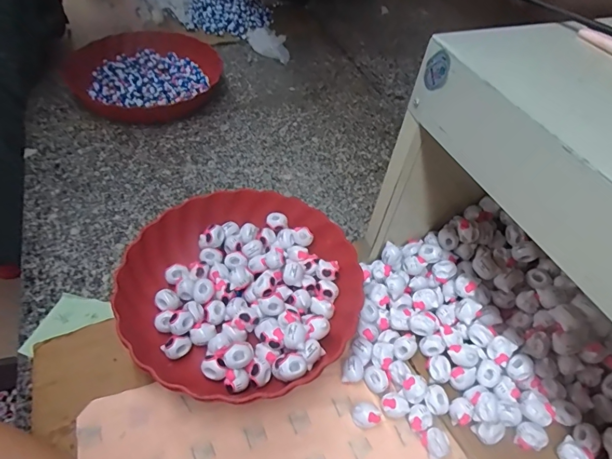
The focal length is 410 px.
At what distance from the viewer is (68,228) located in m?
0.50

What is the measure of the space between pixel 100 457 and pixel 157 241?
7.94 inches

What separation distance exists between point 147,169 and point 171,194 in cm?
6.1

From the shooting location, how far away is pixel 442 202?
1.461 feet

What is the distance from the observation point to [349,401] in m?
0.39

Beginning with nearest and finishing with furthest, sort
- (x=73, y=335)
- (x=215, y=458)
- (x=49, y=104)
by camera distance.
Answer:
(x=215, y=458) < (x=73, y=335) < (x=49, y=104)

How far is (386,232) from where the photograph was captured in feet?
1.46

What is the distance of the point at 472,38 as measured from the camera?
29.8 cm

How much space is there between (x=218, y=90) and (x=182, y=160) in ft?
0.58

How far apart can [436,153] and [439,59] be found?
9.9 cm

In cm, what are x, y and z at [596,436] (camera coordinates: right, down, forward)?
(25.8, 18.4, 36.5)

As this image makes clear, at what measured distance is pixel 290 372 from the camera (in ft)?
1.19

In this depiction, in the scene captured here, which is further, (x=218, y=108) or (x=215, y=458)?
(x=218, y=108)

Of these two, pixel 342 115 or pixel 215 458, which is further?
pixel 342 115

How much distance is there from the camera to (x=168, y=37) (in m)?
0.74

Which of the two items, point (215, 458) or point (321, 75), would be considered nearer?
point (215, 458)

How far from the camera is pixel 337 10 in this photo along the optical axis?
0.94 metres

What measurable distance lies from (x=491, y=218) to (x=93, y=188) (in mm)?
498

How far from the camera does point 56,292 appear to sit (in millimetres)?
441

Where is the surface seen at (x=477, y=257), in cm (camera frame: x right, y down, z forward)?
(18.5, 3.0, 44.3)

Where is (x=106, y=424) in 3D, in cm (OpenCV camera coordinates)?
(-17.5, 17.2, 36.1)

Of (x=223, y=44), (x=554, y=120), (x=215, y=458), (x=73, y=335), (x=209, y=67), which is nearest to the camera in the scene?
(x=554, y=120)

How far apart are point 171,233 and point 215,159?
0.625 ft
